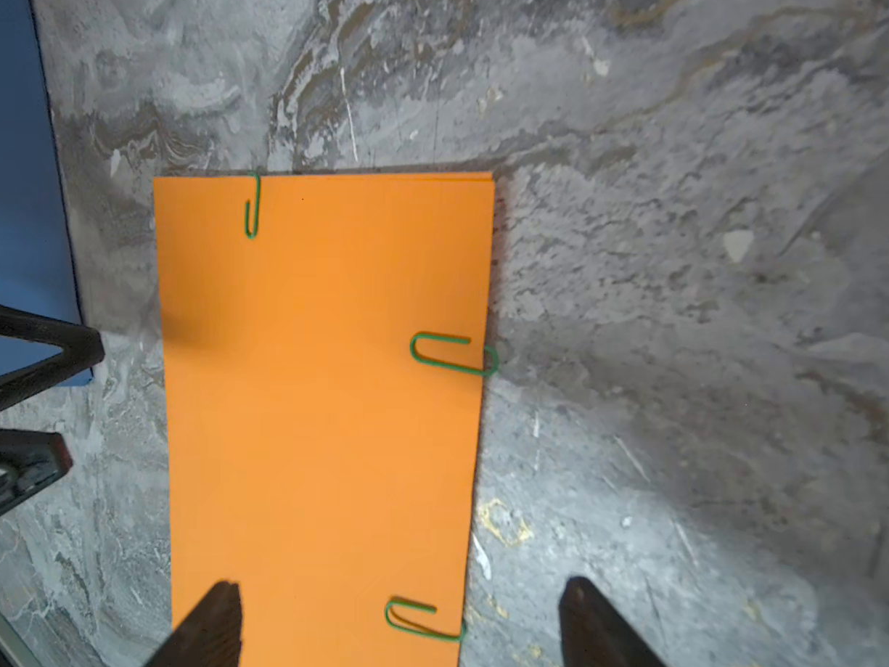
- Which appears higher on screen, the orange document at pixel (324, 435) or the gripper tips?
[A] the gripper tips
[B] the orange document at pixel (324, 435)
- B
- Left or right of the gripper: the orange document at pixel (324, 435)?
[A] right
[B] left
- B
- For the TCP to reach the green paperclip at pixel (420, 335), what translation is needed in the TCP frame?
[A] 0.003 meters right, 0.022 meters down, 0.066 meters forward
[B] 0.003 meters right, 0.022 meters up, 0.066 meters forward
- B
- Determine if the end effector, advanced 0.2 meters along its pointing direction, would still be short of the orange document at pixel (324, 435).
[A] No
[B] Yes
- A
